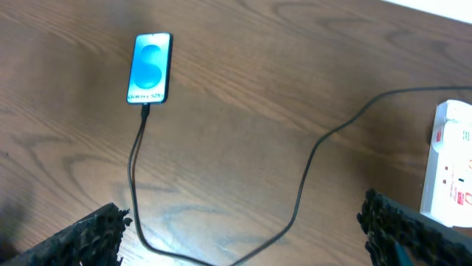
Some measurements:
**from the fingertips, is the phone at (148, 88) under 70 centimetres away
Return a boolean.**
true

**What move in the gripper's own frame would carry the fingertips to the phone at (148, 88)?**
16.4 centimetres left, 4.2 centimetres down, 37.2 centimetres forward

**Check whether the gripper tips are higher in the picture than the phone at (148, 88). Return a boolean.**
false

